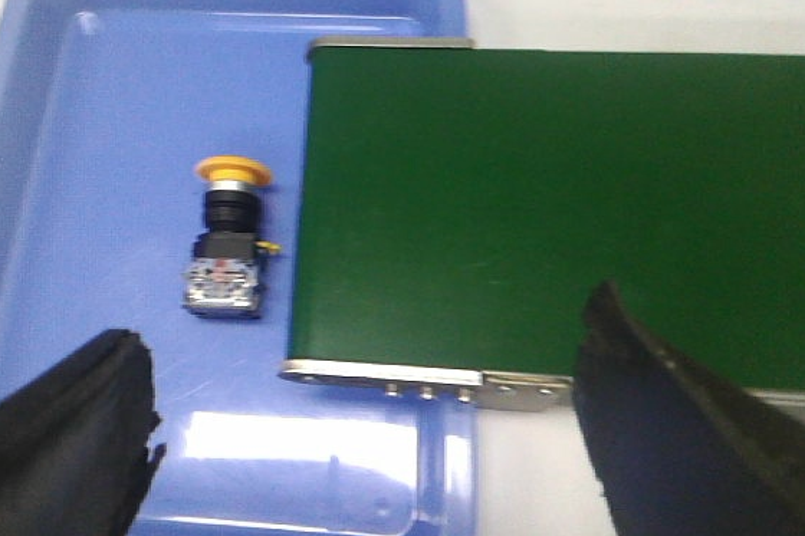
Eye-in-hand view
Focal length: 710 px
| the blue tray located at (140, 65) depth value (centimeters) | 40.3 |
| lateral and vertical fingertip move to the blue tray (centimeters; use signs: + is right and up) | (-12.2, 0.7) |
